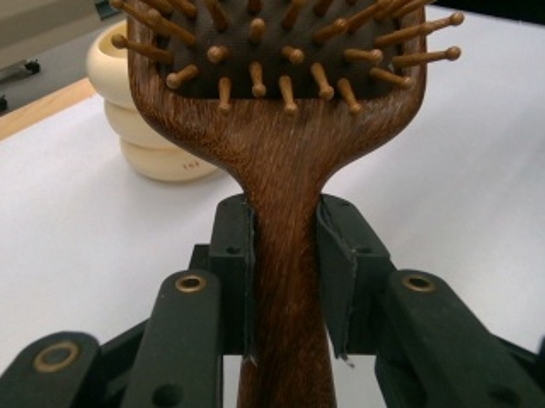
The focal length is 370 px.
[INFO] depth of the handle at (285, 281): 9 cm.
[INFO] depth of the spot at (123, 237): 25 cm.
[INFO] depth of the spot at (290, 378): 8 cm.
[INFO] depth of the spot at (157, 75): 8 cm.
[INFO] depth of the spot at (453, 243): 23 cm.
